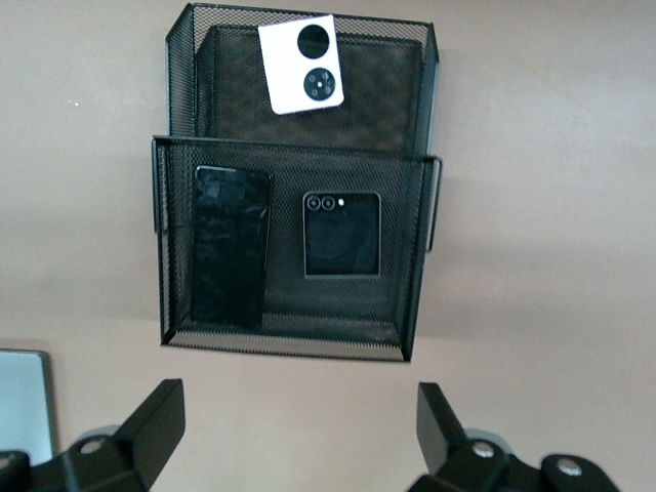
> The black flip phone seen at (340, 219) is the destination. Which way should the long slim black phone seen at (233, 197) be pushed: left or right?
right
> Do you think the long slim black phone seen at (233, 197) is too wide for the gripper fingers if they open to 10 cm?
no
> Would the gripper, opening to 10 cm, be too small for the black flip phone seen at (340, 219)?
no
